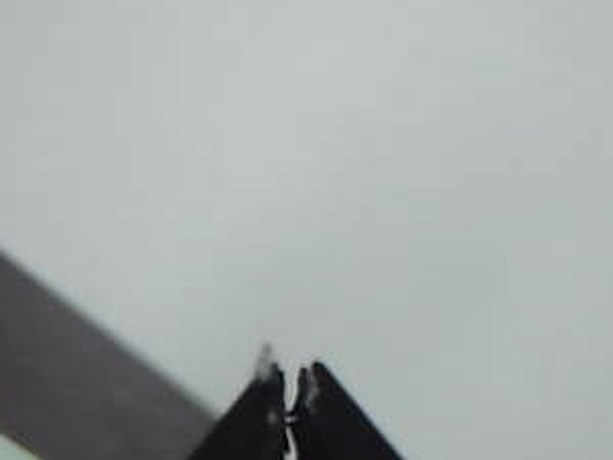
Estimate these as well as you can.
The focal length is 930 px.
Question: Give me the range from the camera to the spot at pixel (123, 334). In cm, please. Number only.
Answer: 85

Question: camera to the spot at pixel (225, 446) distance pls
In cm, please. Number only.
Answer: 10

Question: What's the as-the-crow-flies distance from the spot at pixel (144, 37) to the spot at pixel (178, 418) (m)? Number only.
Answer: 0.34

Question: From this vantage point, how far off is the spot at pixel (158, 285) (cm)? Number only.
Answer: 84

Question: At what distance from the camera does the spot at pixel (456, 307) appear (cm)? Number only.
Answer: 95

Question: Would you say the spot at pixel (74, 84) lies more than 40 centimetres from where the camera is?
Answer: yes

